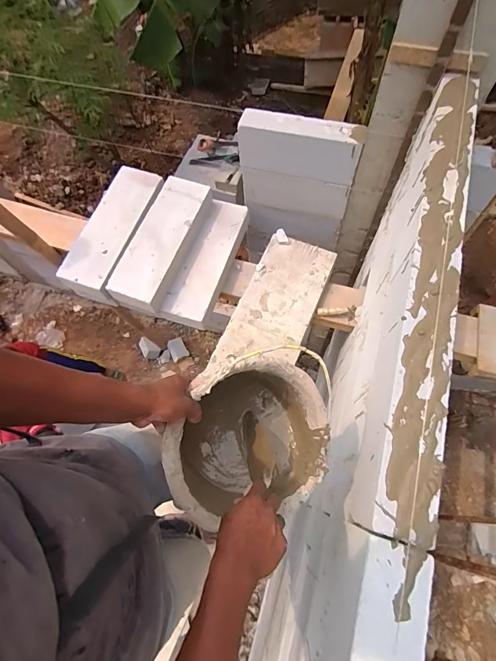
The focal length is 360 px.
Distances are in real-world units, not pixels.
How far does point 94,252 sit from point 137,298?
0.312 metres

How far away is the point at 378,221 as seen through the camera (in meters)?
1.647

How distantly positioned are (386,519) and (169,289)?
120.6cm

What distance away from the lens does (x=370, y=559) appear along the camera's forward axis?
578mm

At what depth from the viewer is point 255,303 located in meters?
1.592

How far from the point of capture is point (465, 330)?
156.2 cm

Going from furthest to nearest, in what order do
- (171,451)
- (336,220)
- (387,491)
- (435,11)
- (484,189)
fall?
(336,220), (484,189), (435,11), (387,491), (171,451)

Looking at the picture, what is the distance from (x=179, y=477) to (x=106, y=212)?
4.641ft

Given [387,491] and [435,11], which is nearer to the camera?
[387,491]

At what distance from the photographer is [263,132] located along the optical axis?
147.9cm

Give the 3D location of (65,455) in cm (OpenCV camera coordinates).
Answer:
(-24.7, 16.9, 49.0)

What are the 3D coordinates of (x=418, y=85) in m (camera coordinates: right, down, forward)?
(0.528, -0.756, 1.118)

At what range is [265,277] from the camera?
1648mm

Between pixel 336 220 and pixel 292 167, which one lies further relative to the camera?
pixel 336 220

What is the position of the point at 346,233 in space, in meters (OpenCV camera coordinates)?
(0.501, -0.489, 1.833)

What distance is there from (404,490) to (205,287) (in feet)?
3.713

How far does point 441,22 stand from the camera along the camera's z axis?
96.8cm

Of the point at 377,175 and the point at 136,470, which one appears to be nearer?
the point at 136,470

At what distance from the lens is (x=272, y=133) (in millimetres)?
1479

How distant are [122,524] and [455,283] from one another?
2.481 ft

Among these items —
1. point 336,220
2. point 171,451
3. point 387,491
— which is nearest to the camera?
point 171,451

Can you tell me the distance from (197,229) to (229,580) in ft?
4.741

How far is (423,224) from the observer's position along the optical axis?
2.776 feet
